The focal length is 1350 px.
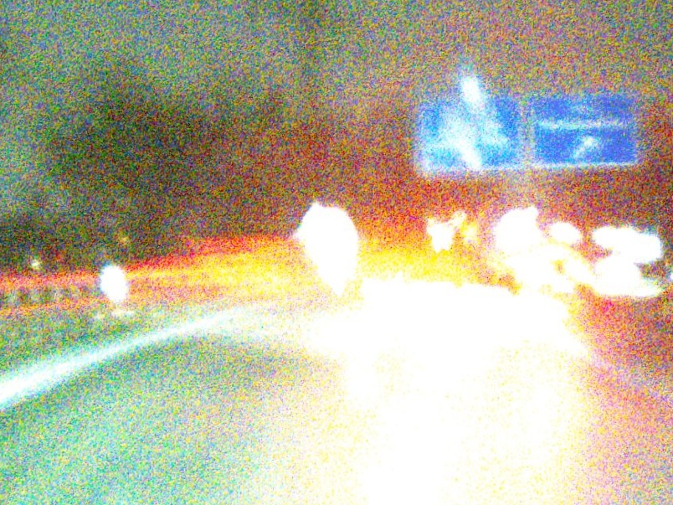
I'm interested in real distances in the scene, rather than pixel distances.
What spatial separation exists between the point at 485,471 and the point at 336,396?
217 inches

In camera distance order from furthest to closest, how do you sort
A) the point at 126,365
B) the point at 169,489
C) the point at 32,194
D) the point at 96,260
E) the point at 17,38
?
the point at 32,194 > the point at 96,260 > the point at 17,38 > the point at 126,365 > the point at 169,489

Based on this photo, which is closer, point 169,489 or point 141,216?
point 169,489

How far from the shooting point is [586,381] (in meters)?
14.8

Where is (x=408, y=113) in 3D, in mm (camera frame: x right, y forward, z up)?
(3202, 61386, 5982)

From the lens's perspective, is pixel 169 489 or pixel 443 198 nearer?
pixel 169 489

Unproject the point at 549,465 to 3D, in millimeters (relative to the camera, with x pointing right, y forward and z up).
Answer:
(1617, 10401, -1544)

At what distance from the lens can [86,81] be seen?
3948 cm

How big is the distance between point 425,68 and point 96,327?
123ft

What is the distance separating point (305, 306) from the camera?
203 ft

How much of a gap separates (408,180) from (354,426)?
163 ft

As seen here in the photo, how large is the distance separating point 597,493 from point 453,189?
52497 mm

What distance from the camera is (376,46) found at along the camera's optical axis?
61064 mm

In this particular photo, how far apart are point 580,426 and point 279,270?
49.1 m

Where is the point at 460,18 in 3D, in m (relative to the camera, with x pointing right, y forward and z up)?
(5.53, 60.59, 9.92)

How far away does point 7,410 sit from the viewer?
12909mm

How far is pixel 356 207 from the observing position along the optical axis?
204ft

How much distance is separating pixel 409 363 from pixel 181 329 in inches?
518

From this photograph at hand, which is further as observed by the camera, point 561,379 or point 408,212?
point 408,212

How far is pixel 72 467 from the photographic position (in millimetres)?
9672

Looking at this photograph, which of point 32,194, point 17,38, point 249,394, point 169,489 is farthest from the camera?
point 32,194

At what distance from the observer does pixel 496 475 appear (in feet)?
32.0

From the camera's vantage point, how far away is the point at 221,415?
42.4 feet
